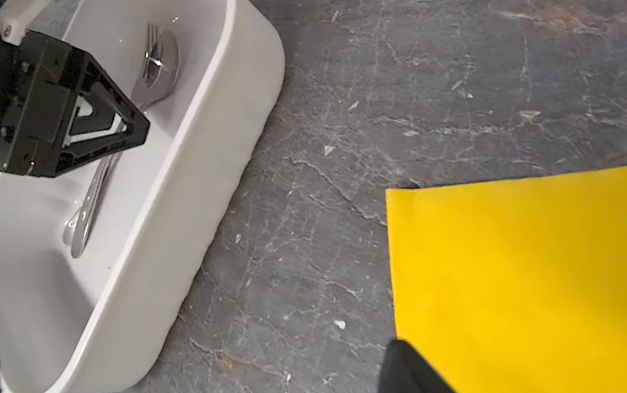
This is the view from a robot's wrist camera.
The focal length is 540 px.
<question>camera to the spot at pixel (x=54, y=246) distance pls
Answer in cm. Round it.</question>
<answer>38</answer>
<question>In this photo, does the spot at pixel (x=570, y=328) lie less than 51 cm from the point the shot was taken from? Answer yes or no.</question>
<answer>Yes</answer>
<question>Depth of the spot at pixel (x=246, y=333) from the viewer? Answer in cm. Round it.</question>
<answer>29</answer>
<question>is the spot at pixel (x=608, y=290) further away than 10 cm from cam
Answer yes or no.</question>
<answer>Yes</answer>
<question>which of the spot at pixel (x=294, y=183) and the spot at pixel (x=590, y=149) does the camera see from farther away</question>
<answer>spot at pixel (x=294, y=183)</answer>
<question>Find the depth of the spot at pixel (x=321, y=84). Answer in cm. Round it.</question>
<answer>29</answer>
